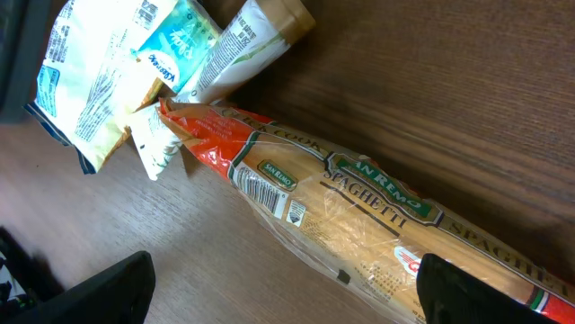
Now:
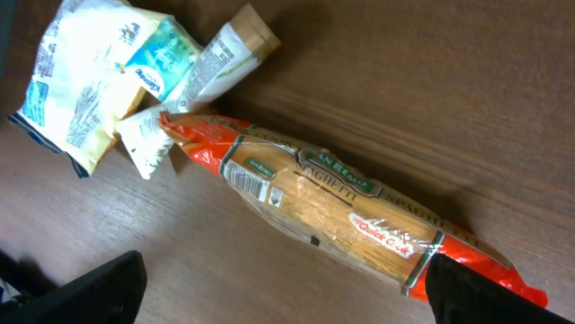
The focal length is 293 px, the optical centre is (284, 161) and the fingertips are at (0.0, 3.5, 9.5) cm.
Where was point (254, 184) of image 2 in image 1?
[269, 195]
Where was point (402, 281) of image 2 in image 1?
out of view
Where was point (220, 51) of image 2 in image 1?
[240, 30]
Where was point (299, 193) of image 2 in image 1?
[326, 212]
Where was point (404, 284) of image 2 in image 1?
out of view
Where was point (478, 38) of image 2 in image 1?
out of view
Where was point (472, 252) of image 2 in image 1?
out of view
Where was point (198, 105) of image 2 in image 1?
[211, 96]
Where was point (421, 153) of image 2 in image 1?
[499, 167]
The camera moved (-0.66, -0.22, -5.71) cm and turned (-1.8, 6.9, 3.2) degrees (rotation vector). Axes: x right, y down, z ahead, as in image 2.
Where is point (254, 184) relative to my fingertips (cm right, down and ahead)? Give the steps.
In image 1: (269, 195)
Lens distortion: small
Without the rotation = (269, 195) rotated by (1.8, -6.9, -3.2) degrees = (235, 188)
Disparity in x = 235 − 254 = -19 px
Pixels from centre = 235 − 284 = -49 px
Depth = (focal length × move right − pixels from centre × move ahead) ÷ disparity = (293 × (-0.66) − (-49) × (-5.71)) ÷ (-19) = (-193.38 − 279.79) ÷ (-19) = -473.17 ÷ (-19) = 24.9 cm
Right of the camera = (x − centre x) × depth ÷ focal length = (254 − 284) × 24.9 ÷ 293 = -2.5 cm
Down from the camera = (y − centre y) × depth ÷ focal length = (184 − 161) × 24.9 ÷ 293 = 2.0 cm
From the fingertips = (right, down, depth) − fingertips = (-2.5, 2.0, 24.9) − (0.0, 3.5, 9.5) = (-2.5, -1.5, 15.4) cm
Would the fingertips close on that exact spot? no
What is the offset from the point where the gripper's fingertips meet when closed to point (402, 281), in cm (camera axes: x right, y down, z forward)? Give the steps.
In image 1: out of view, so can't triangulate
Depth by eye ≈ 20.5 cm
Right of the camera = (x − centre x) × depth ÷ focal length = (402 − 284) × 20.5 ÷ 293 = 8.3 cm
Down from the camera = (y − centre y) × depth ÷ focal length = (281 − 161) × 20.5 ÷ 293 = 8.4 cm
From the fingertips = (right, down, depth) − fingertips = (8.3, 8.4, 20.5) − (0.0, 3.5, 9.5) = (8.3, 4.9, 11.0) cm
Would the fingertips close on that exact spot? no
